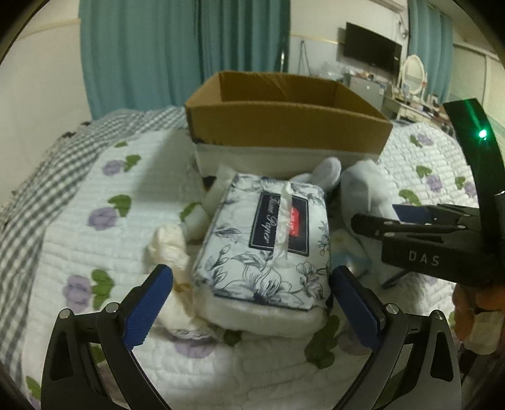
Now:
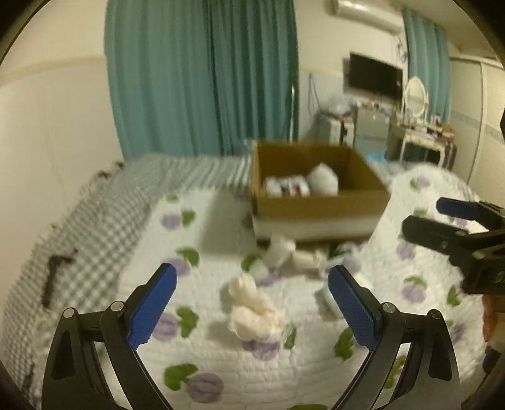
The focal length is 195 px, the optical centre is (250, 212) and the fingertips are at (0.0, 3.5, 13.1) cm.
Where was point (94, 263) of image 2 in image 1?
[26, 219]
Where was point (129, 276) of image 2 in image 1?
[55, 231]
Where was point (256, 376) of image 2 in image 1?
[180, 380]
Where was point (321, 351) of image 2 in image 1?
[282, 355]
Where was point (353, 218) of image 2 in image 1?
[338, 149]
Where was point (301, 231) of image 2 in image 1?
[260, 164]
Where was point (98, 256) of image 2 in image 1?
[31, 210]
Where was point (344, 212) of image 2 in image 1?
[325, 138]
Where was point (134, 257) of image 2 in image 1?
[65, 209]
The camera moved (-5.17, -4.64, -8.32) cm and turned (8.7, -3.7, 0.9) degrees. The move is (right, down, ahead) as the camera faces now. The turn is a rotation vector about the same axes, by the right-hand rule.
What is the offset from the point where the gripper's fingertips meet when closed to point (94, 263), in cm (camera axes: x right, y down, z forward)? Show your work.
Same point in image 1: (26, 219)
Lens distortion: too large to triangulate
Depth by eye ≈ 22.3 cm
Right of the camera ≈ -24.3 cm
Down from the camera ≈ 8.0 cm
From the fingertips = (right, down, depth) - fingertips = (-24.3, 8.0, 22.3) - (0.0, 3.5, 13.1) = (-24.3, 4.5, 9.2) cm
Would the fingertips close on that exact spot? no
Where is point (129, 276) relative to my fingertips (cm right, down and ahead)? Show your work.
Same point in image 1: (55, 231)
Lens distortion: too large to triangulate
Depth by eye ≈ 24.4 cm
Right of the camera ≈ -18.4 cm
Down from the camera ≈ 9.8 cm
From the fingertips = (right, down, depth) - fingertips = (-18.4, 9.8, 24.4) - (0.0, 3.5, 13.1) = (-18.4, 6.3, 11.3) cm
Would the fingertips close on that exact spot? no
